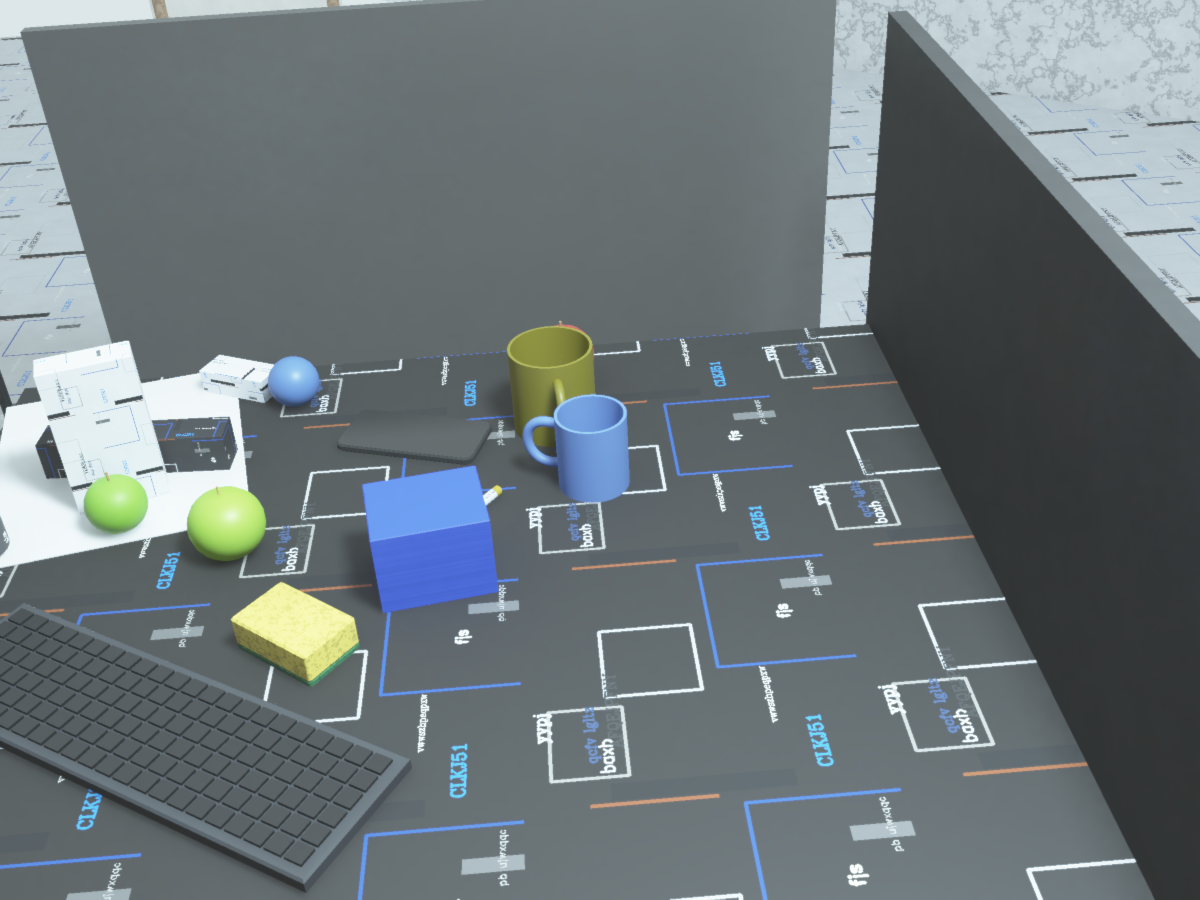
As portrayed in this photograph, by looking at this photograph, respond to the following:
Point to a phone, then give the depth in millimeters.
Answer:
(415, 436), 1408 millimeters

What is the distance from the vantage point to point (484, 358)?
1558 millimetres

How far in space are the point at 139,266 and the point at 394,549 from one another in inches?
35.66

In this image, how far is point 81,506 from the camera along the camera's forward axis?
1326 millimetres

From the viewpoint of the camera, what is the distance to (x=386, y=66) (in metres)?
1.708

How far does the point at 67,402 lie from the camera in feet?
4.148

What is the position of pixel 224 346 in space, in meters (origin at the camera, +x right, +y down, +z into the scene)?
(-0.551, -0.152, 1.920)

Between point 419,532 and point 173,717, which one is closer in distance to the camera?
point 173,717

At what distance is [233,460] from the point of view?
139.7 cm

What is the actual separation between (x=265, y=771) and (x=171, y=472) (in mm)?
480

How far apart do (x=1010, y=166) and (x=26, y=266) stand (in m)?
3.188

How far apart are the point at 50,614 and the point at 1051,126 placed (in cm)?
365.7

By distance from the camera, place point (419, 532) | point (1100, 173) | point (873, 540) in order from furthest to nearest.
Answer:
point (1100, 173) → point (873, 540) → point (419, 532)

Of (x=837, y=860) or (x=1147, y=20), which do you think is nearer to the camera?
(x=837, y=860)

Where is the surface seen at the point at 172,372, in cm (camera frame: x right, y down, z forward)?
(-63.3, -11.5, 193.8)

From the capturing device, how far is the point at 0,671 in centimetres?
111.8

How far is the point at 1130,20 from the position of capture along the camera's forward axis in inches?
158.34

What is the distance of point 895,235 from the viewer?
56.15 inches
